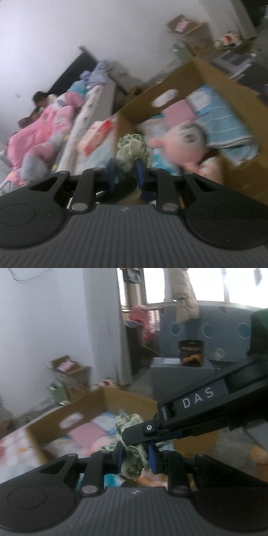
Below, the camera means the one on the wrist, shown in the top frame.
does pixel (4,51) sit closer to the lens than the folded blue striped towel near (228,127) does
no
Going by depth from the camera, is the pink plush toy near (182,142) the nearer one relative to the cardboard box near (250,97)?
no
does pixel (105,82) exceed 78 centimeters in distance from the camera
yes
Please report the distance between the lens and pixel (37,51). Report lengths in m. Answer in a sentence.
Pixel (37,51) has a depth from the camera of 1.632 meters.
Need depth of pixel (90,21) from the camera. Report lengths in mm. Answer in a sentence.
From where the picture was taken, pixel (90,21) is about 1455 millimeters away.
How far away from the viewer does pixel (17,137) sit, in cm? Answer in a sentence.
Relative to the camera, pixel (17,137) sits at a depth of 108.5 centimeters.
